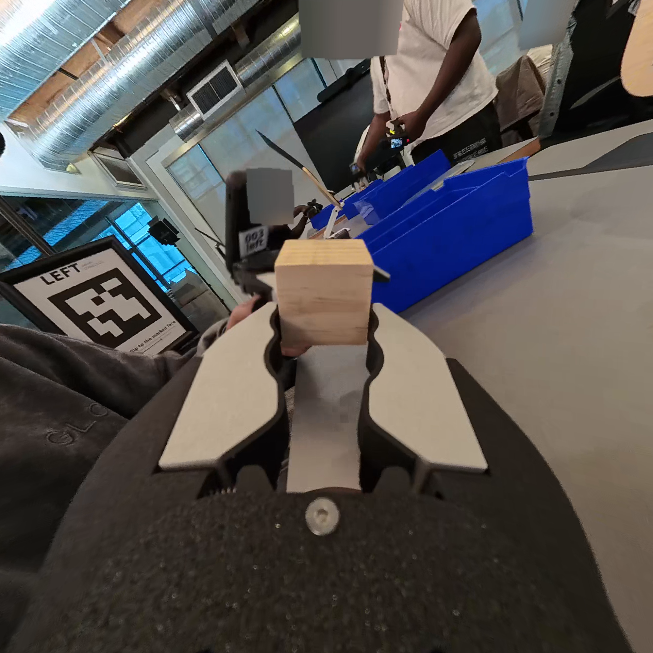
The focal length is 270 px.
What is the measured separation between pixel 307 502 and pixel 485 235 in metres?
0.435

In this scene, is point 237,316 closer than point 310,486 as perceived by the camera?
No

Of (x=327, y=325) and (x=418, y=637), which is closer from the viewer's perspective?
(x=418, y=637)

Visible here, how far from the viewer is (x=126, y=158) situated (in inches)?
157.69

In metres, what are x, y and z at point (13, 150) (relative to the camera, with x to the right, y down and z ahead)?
(-2.989, -1.679, 2.613)

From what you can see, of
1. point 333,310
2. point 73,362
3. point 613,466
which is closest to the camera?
point 333,310

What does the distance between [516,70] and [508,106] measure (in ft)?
0.684

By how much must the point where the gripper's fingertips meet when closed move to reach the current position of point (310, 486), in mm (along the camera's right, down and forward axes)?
(-14, 155, 105)

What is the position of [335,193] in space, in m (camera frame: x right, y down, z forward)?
(0.132, -1.878, 3.874)

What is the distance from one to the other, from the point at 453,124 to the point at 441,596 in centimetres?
139.5

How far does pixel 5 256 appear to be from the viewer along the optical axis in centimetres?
286.7

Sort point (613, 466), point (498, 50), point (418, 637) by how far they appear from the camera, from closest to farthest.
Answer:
point (418, 637)
point (613, 466)
point (498, 50)

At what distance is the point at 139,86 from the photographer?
2703 mm

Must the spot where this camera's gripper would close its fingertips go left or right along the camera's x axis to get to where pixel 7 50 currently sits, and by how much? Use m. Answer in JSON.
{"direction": "left", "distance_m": 2.184}

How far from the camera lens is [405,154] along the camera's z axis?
3.729 metres

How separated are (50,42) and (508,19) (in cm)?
529.5

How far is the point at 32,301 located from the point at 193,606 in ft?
2.452

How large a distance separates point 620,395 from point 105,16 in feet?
11.468

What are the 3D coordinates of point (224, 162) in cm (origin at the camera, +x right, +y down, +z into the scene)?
(-168.7, -272.7, 455.3)

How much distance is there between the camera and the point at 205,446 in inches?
2.55

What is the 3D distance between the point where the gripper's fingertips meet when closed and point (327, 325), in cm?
2.6

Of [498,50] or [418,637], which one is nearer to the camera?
[418,637]

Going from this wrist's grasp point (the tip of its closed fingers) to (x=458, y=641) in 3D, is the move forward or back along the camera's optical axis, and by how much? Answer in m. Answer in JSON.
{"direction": "back", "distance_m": 0.107}

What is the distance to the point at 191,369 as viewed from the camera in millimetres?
86

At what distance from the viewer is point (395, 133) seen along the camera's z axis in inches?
40.85

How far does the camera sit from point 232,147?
14.659 feet

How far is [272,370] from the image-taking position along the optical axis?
90 millimetres
